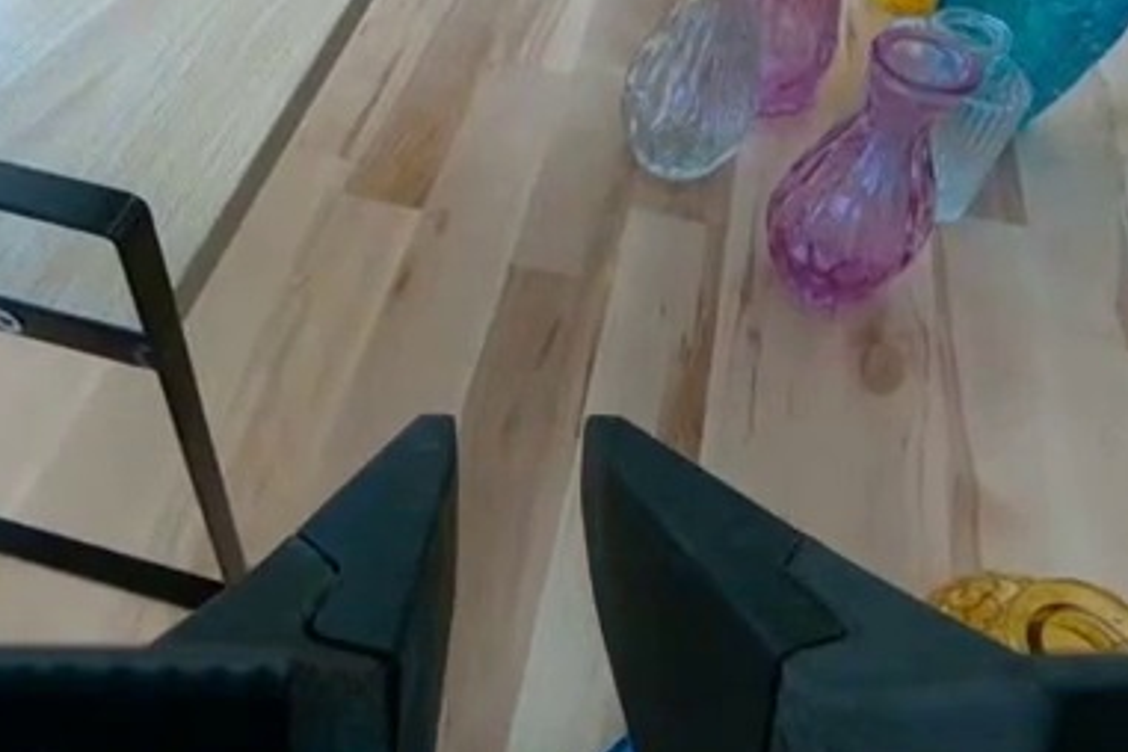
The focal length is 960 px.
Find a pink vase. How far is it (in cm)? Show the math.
Position in the image: (848, 208)
Endpoints: (798, 294), (964, 45)
Span in the image = sqrt((964 - 798)^2 + (294 - 45)^2) = 299 px
Real span ≈ 11.2 cm
Depth = focal length * real span / span in the image = 960 * 11.2 / 299 = 36.0 cm
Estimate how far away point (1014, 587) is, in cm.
23.1
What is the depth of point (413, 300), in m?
0.394
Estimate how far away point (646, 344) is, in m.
0.383
